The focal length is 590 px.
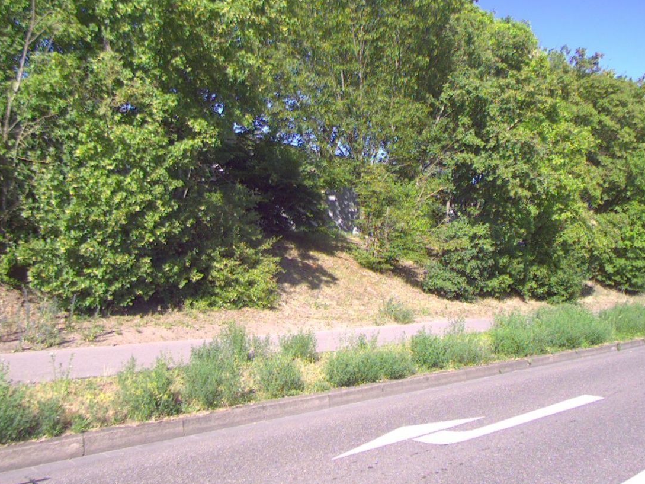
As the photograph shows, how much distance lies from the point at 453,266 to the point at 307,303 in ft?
20.9

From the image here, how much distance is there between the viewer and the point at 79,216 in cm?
947

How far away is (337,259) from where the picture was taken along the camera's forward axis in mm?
18288

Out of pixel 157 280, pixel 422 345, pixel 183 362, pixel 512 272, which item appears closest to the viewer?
pixel 183 362

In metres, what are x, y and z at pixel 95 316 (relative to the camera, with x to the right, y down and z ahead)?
(-3.74, 1.17, 9.30)

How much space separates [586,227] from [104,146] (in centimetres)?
1771

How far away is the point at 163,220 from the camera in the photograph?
10.5 metres

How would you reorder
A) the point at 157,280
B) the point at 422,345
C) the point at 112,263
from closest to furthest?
1. the point at 422,345
2. the point at 112,263
3. the point at 157,280

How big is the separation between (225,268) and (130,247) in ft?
8.23

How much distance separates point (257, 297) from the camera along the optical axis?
1318 centimetres

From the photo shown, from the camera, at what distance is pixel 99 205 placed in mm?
9517

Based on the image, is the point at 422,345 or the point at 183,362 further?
the point at 422,345

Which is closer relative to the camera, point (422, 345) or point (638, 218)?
point (422, 345)

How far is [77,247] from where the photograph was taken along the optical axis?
9623 millimetres

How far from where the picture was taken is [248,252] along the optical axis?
13009 millimetres

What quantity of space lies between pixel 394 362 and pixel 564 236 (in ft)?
52.7

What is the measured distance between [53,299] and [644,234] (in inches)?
1061

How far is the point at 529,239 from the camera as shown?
22.9m

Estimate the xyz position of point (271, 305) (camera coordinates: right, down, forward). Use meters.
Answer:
(-1.17, 1.39, 13.28)

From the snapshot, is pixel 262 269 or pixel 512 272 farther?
pixel 512 272

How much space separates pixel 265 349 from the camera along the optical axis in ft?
27.9

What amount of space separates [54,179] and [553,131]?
582 inches

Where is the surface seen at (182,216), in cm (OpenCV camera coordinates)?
(-268, -47, 1110)
